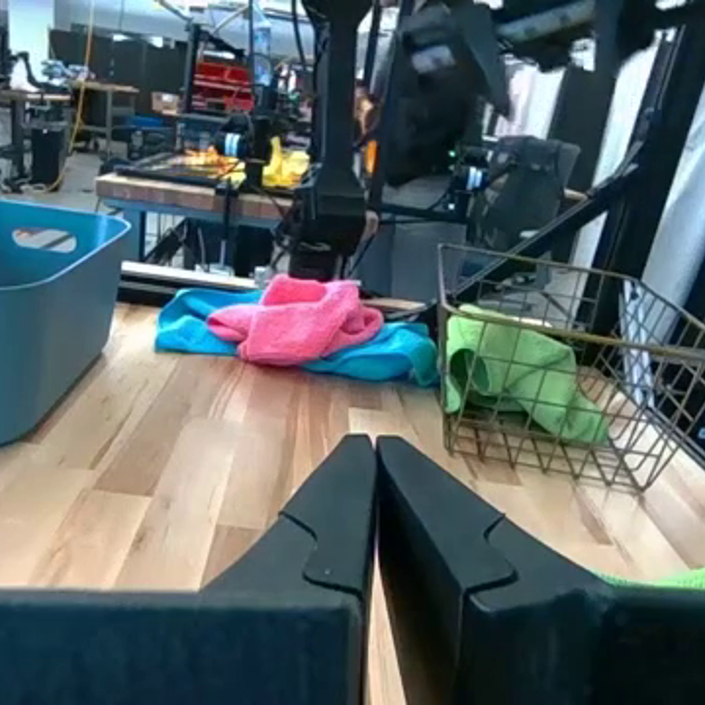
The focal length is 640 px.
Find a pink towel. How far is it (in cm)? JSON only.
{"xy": [310, 320], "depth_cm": 62.2}
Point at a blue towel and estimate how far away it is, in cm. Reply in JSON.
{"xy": [398, 355], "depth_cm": 62.2}
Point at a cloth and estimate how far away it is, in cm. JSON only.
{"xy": [510, 365], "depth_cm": 55.1}
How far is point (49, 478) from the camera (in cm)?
41.2
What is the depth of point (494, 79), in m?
0.375
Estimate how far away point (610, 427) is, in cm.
61.2
